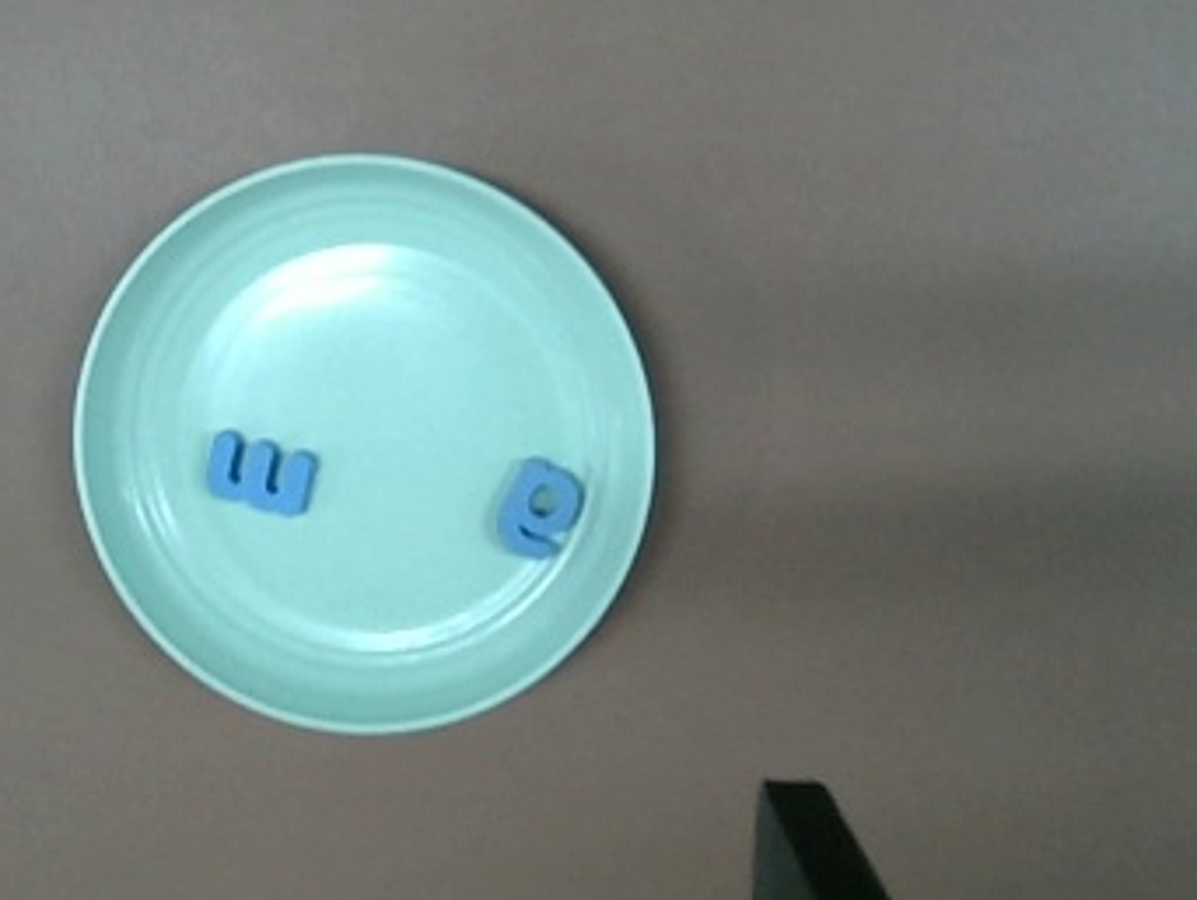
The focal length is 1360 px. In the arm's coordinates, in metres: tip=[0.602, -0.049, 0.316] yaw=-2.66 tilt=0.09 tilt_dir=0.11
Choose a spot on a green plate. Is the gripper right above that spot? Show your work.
Green plate: pixel (369, 316)
Where the gripper would land: (492, 459)
Error right in the picture ≈ -0.043 m
Error up in the picture ≈ 0.051 m
Picture right, in the arm's axes = (cos(yaw), sin(yaw)) = (cos(-2.66), sin(-2.66)) = (-0.886, -0.463)
Picture up, in the arm's axes = (-sin(yaw), cos(yaw)) = (0.463, -0.886)
Move = error right · picture right + error up · picture up = -0.043 · (-0.886, -0.463) + 0.051 · (0.463, -0.886) = (0.062, -0.025) m
Goal = tip + move = (0.602, -0.049) + (0.062, -0.025) = (0.664, -0.074) m
Distance to move = √(0.062² + (-0.025)²) = 0.067 m
Lined up (within 0.02 m)? 0.067 ≥ 0.02, so no
